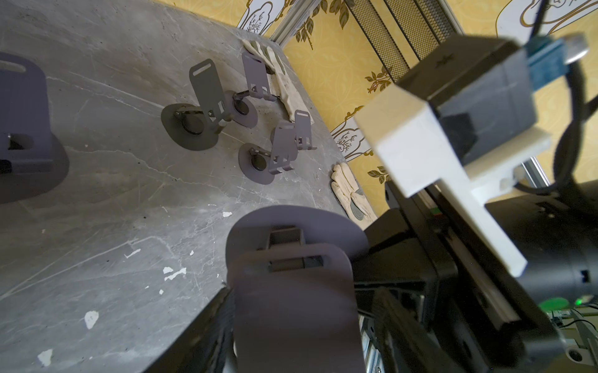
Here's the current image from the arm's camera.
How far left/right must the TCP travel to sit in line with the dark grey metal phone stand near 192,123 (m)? Left 0.174 m.
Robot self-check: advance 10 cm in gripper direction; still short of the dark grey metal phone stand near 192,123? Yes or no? Yes.
